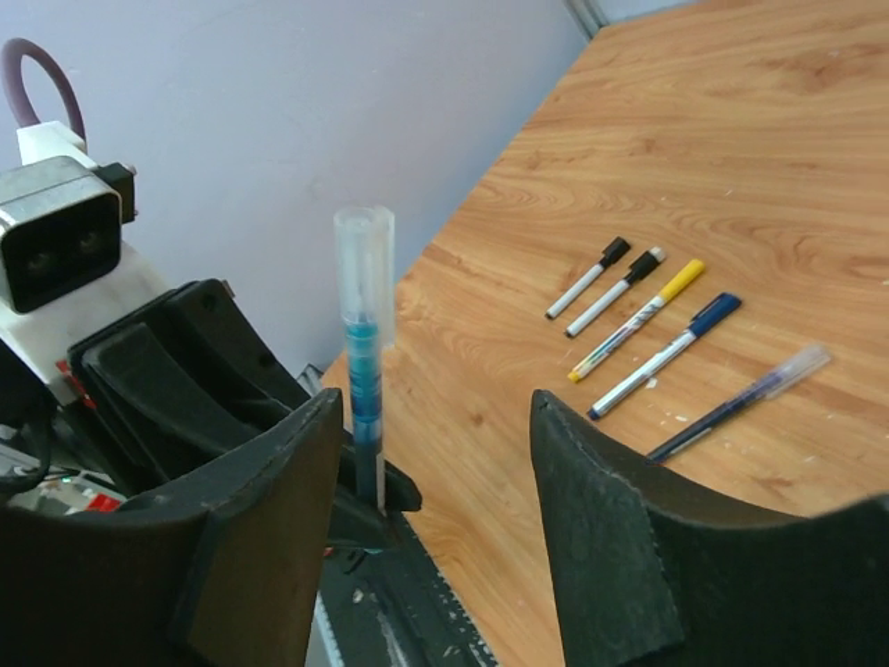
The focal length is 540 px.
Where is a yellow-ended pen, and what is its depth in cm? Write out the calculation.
Pixel: (692, 270)
Edge pixels: (571, 380), (702, 261)
Span in the image = √((702 - 571)² + (380 - 261)²) = 177 px
True span ≈ 14.2 cm
Distance from the camera = focal length · true span / span in the image = 540 · 14.2 / 177 = 43.3 cm
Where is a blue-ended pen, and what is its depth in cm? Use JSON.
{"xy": [813, 357], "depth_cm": 33.5}
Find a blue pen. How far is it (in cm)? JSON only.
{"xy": [727, 302], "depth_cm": 39.5}
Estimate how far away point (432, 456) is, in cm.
53.8
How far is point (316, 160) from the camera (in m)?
0.78
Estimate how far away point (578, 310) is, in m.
0.51
